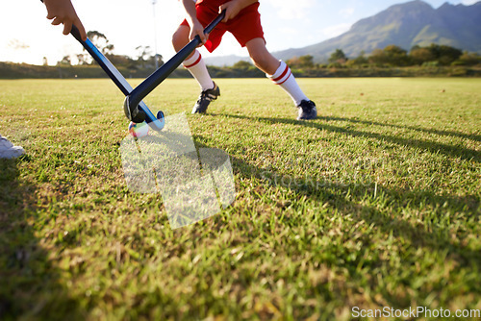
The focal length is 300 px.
> Let's figure out how wide the white sock at (288, 83) is.
0.09 m
> Quick one: is the black shoe at (206, 99) under 0.2 m wide? (Y/N)
Y
> What's the camera depth reading for the white sock at (288, 83)?
1.68 m
